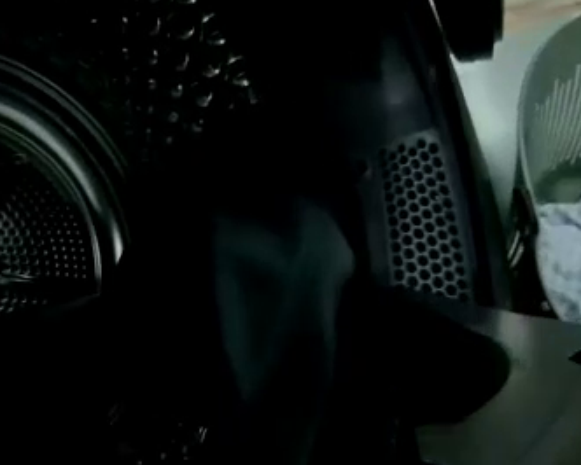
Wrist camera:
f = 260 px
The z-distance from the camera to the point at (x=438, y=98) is 0.125 meters.
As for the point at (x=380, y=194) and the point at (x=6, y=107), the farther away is the point at (x=6, y=107).
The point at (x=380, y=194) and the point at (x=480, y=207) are 0.055 meters apart.
